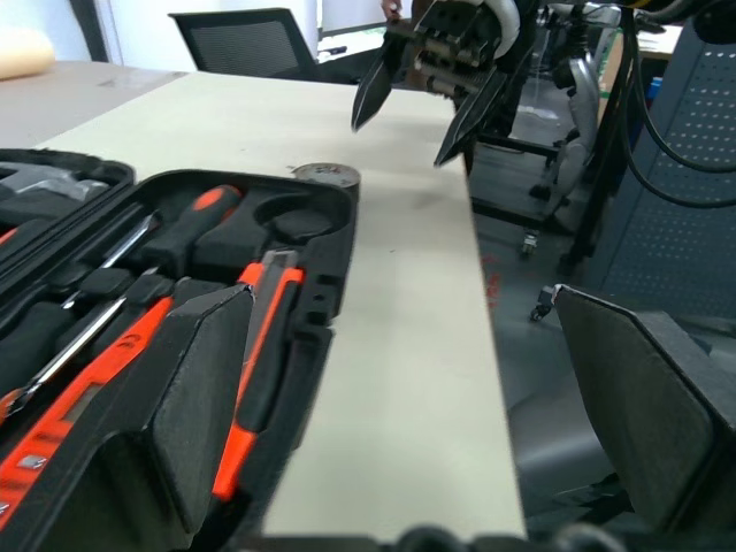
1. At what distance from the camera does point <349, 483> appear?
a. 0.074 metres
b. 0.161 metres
b
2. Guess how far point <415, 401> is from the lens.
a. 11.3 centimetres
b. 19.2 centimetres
b
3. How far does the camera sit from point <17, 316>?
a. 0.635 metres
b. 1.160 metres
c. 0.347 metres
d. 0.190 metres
d
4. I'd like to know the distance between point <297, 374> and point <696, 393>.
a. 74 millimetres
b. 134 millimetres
b
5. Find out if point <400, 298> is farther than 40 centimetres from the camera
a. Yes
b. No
b
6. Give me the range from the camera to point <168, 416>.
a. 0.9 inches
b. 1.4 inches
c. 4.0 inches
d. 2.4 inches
d
